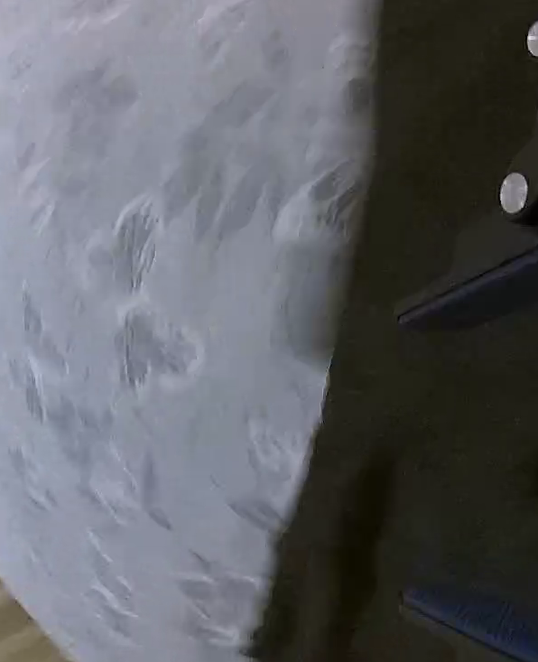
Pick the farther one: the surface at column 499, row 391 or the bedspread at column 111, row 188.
the bedspread at column 111, row 188

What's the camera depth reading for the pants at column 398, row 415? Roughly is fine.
24 cm

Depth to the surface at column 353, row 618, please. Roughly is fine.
27 cm

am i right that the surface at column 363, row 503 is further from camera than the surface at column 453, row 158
yes

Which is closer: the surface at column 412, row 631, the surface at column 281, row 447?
the surface at column 412, row 631

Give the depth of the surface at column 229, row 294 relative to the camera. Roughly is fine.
31 cm

